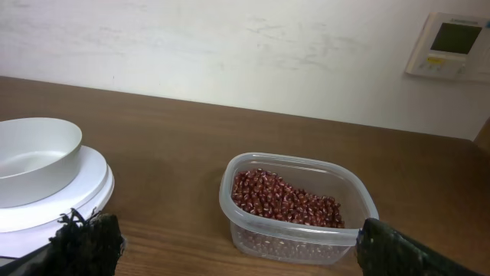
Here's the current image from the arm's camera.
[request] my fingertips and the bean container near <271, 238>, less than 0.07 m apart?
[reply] No.
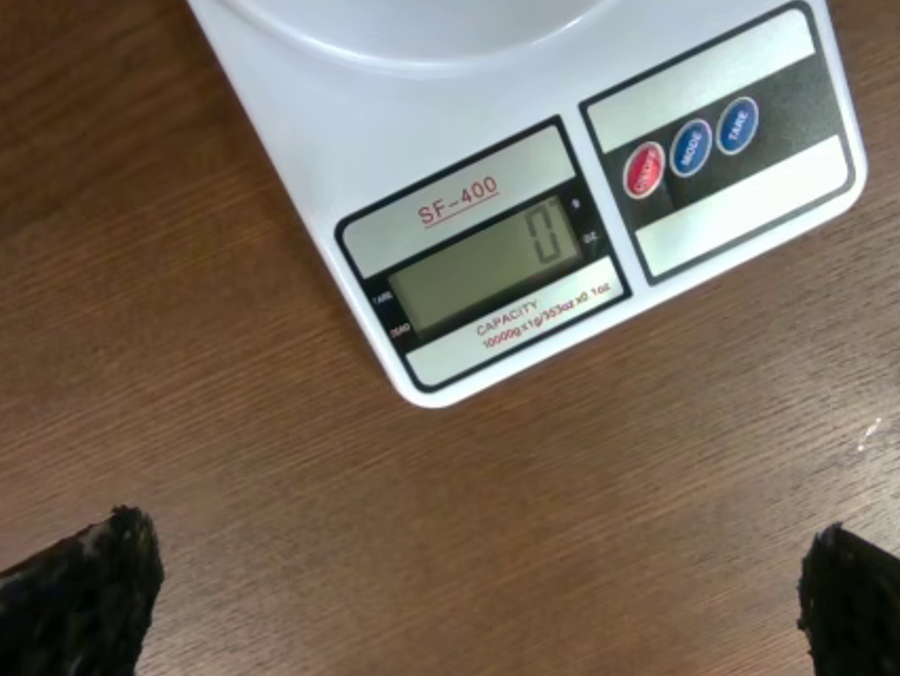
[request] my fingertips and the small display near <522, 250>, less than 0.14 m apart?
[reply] Yes.
